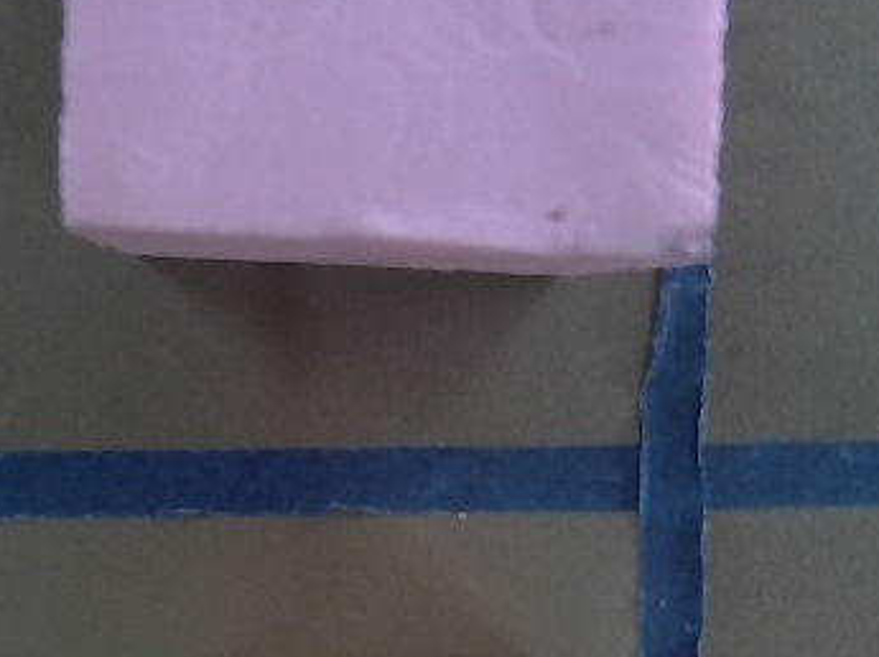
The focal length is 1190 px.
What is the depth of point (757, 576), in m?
0.172
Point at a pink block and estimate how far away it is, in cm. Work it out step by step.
Position in the image: (398, 3)
Opposite edges: (68, 2), (725, 20)
Apparent size = √((725 − 68)² + (20 − 2)²) = 657 px
Real size ≈ 6.0 cm
Distance from the camera = focal length × real size / apparent size = 1190 × 6.0 / 657 = 10.9 cm
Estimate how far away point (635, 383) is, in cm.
17.0
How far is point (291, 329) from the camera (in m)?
0.167
